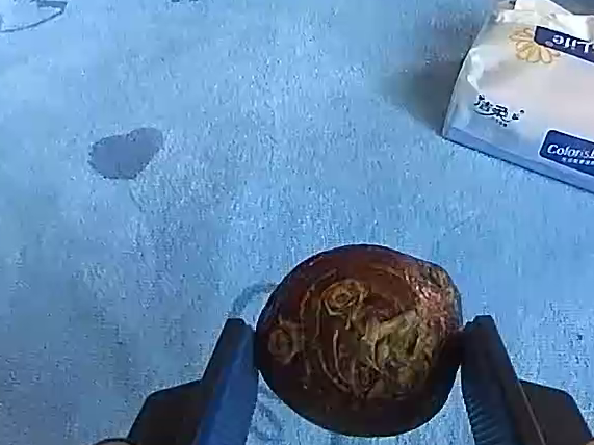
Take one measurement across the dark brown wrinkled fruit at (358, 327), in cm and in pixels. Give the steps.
Physical size ~ 3.8 cm
Edge pixels: (358, 245), (358, 435)
Size in the image = 435 - 245 = 190 px
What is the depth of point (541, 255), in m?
0.26
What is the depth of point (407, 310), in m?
0.12
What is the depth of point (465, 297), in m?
0.24
